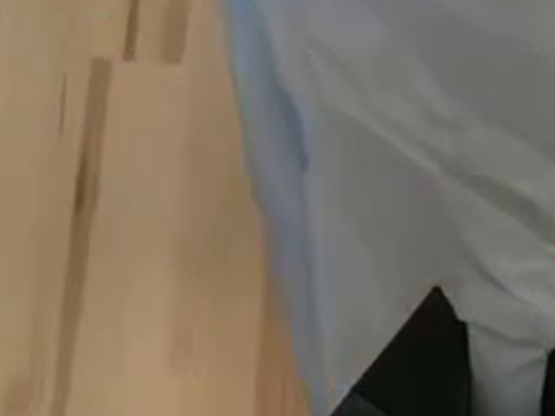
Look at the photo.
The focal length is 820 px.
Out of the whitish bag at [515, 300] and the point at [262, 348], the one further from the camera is the point at [262, 348].
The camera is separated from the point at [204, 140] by 392mm.
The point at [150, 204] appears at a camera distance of 389mm.
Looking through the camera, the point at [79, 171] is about 391mm away.
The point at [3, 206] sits 390mm from the camera.
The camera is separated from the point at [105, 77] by 397mm.
